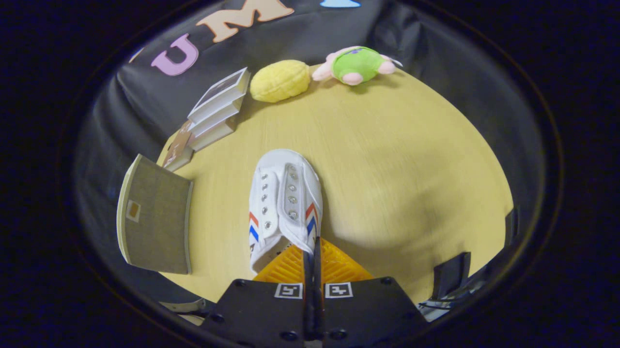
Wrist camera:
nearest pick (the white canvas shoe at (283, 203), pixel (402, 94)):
the white canvas shoe at (283, 203)
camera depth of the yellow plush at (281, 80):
0.290 m
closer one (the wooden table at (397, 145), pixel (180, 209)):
the wooden table at (397, 145)
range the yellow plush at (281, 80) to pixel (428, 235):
0.430 m
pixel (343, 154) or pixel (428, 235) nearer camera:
pixel (428, 235)
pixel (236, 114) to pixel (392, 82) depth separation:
0.109 m
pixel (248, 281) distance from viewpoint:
0.069 m
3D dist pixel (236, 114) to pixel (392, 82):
0.434 m
